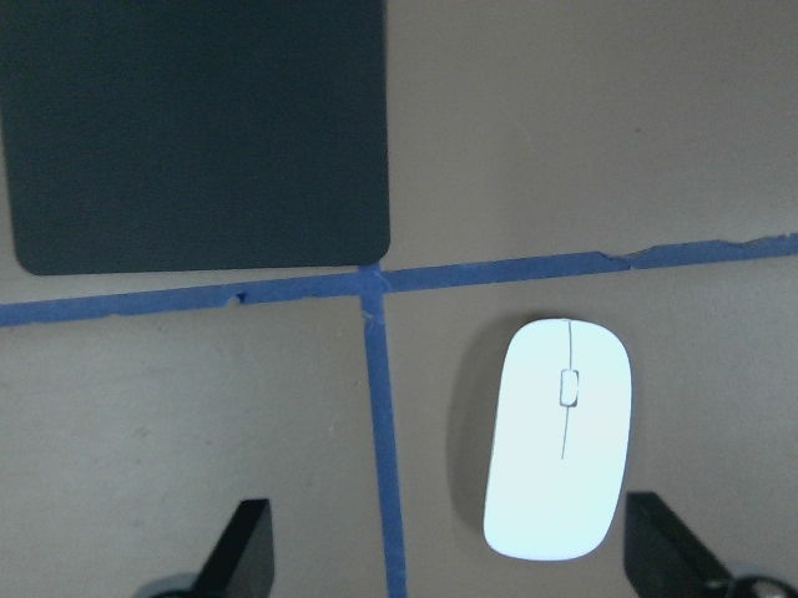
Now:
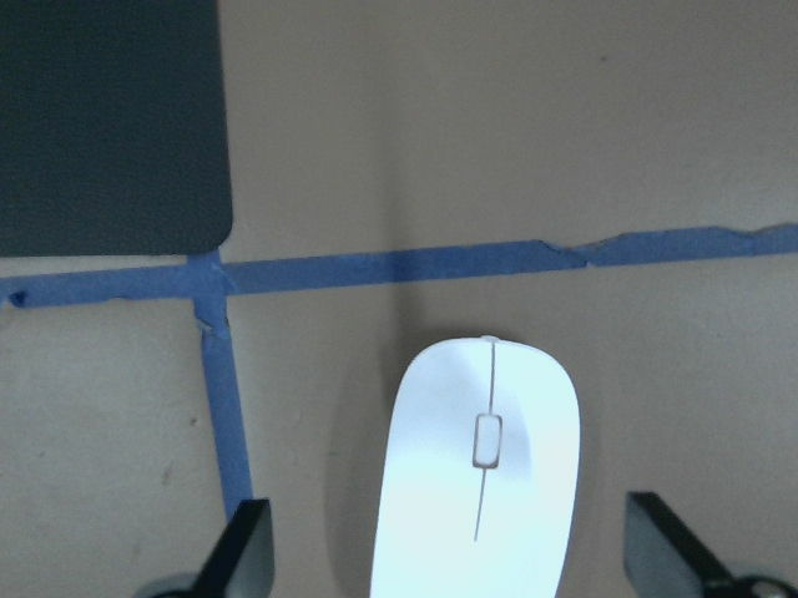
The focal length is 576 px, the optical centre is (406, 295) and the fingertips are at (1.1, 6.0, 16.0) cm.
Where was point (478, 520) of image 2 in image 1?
[564, 444]
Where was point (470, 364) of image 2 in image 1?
[554, 336]
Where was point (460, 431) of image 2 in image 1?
[550, 382]
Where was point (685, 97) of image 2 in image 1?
[693, 153]
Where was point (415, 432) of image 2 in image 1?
[518, 384]
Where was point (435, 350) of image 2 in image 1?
[529, 327]
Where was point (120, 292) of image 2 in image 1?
[311, 292]
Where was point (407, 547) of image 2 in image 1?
[513, 464]
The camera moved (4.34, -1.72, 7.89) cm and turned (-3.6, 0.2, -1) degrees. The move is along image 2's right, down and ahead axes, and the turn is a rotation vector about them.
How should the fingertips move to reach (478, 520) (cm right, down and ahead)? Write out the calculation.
In image 1: (564, 444)
Lens distortion: small
Corrected for the turn = (564, 444) rotated by (3.6, -0.2, 1) degrees = (557, 408)
Parallax in y = 408 - 520 = -112 px
Pixels from centre = 408 - 295 = 113 px
Depth = (focal length × move down - pixels from centre × move ahead) / parallax = (576 × (-1.72) - 113 × 7.89) / (-112) = (-990.72 - 891.57) / (-112) = -1882.29 / (-112) = 16.8 cm
Right of the camera = (x - centre x) × depth / focal length = (478 - 406) × 16.8 / 576 = 2.1 cm
Down from the camera = (y - centre y) × depth / focal length = (520 - 295) × 16.8 / 576 = 6.6 cm
Offset = (right, down, depth) - fingertips = (2.1, 6.6, 16.8) - (1.1, 6.0, 16.0) = (1.0, 0.6, 0.8) cm
Between the fingers? maybe
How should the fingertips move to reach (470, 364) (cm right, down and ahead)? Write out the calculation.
In image 1: (554, 336)
Lens distortion: small
Corrected for the turn = (554, 336) rotated by (3.6, -0.2, 1) degrees = (551, 302)
Parallax in x = 551 - 470 = 81 px
Pixels from centre = 551 - 406 = 145 px
Depth = (focal length × move right - pixels from centre × move ahead) / parallax = (576 × 4.34 - 145 × 7.89) / 81 = (2499.84 - 1144.05) / 81 = 1355.79 / 81 = 16.7 cm
Right of the camera = (x - centre x) × depth / focal length = (470 - 406) × 16.7 / 576 = 1.9 cm
Down from the camera = (y - centre y) × depth / focal length = (364 - 295) × 16.7 / 576 = 2.0 cm
Offset = (right, down, depth) - fingertips = (1.9, 2.0, 16.7) - (1.1, 6.0, 16.0) = (0.8, -4.0, 0.7) cm
Between the fingers? no
